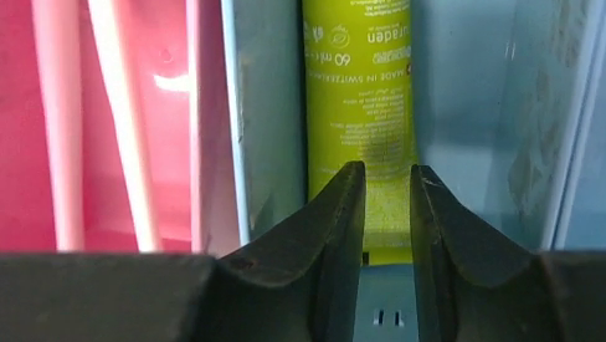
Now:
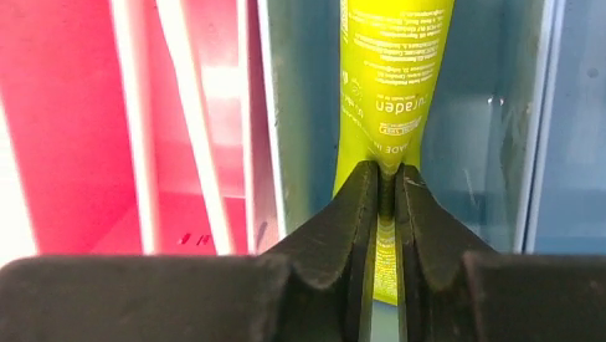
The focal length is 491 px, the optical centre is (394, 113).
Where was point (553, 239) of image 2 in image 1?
hidden
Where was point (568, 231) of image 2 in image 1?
hidden
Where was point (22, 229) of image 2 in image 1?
out of view
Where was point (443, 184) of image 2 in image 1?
hidden
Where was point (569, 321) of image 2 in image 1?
on the gripper
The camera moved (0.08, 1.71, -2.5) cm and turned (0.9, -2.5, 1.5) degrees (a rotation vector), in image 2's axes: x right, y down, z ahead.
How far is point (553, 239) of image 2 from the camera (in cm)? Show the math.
In image 1: hidden, so can't triangulate
Depth by eye ≈ 22.5 cm
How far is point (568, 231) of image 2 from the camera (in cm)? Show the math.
In image 1: hidden, so can't triangulate
Depth by eye ≈ 22.5 cm
